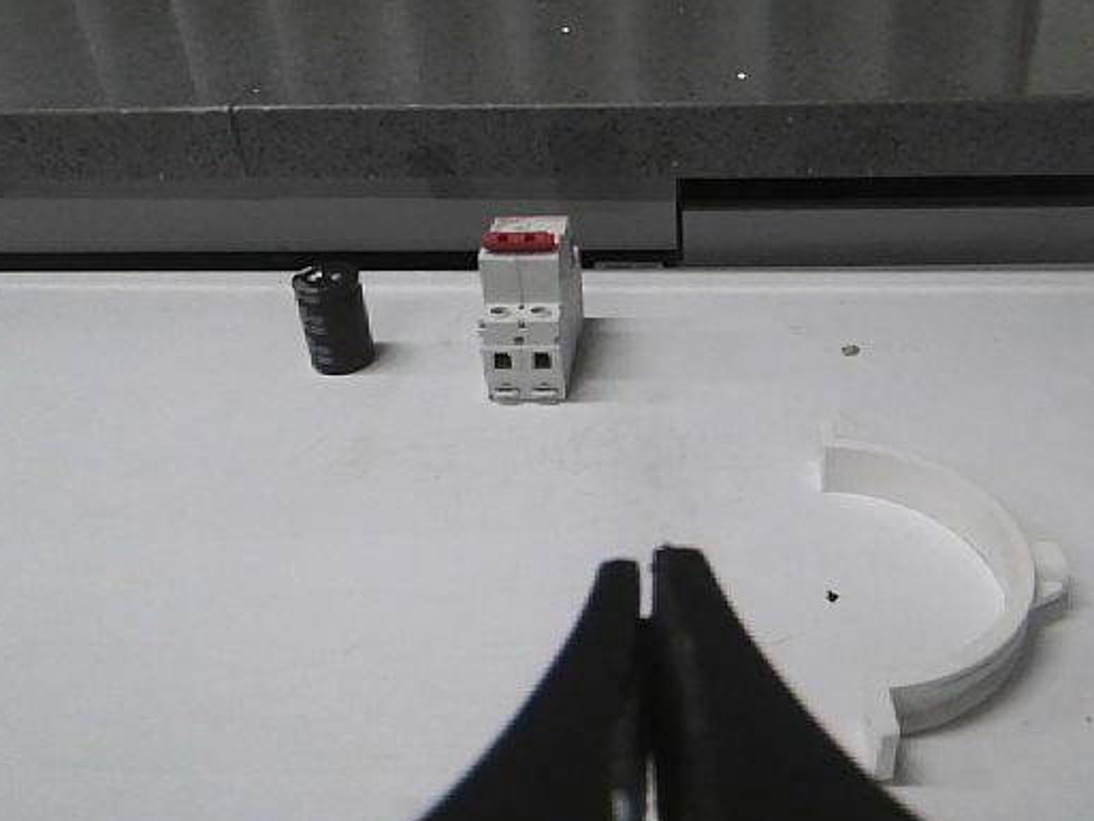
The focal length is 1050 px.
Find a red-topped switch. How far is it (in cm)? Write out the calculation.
Position in the image: (529, 314)
Opposite edges: (531, 216), (531, 401)
Apparent span = 401 - 216 = 185 px
True span ≈ 8.3 cm
Distance = focal length * true span / apparent span = 1050 * 8.3 / 185 = 47.1 cm
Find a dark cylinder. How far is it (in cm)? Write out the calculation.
Position in the image: (335, 314)
Opposite edges: (323, 264), (345, 373)
Apparent span = sqrt((345 - 323)^2 + (373 - 264)^2) = 111 px
True span ≈ 5.2 cm
Distance = focal length * true span / apparent span = 1050 * 5.2 / 111 = 49.2 cm
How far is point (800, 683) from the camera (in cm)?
32.6
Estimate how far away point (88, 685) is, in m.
0.337
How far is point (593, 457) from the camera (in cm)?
43.4
